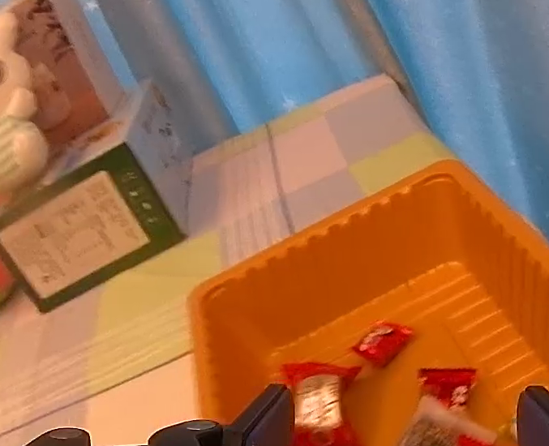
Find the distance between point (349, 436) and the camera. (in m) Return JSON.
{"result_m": 0.331}
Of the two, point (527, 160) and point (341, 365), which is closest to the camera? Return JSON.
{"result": "point (341, 365)"}
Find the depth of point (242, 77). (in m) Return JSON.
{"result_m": 0.905}
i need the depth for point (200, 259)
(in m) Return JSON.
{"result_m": 0.600}
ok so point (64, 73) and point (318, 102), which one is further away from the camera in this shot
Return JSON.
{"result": "point (318, 102)"}
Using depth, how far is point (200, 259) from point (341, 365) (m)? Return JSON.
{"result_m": 0.239}
